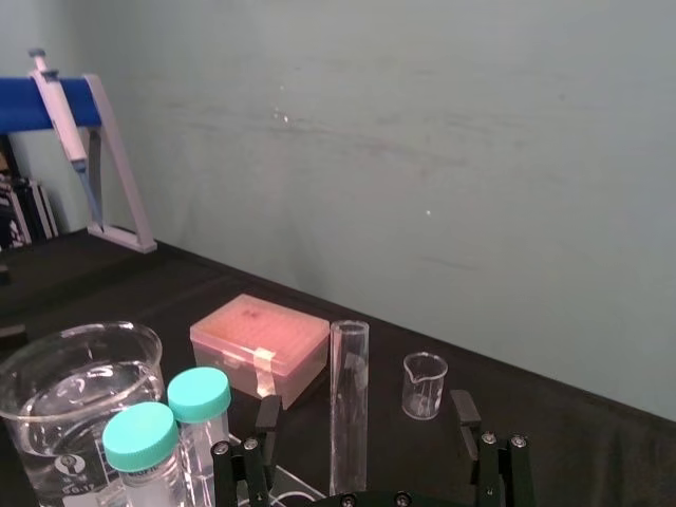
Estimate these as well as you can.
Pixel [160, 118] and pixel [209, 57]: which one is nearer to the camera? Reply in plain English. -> I'd say pixel [209, 57].
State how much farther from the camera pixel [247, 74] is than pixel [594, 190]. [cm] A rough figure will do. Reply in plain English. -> Depth difference is 26 centimetres.
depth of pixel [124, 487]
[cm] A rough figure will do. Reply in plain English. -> Somewhere near 21 centimetres.
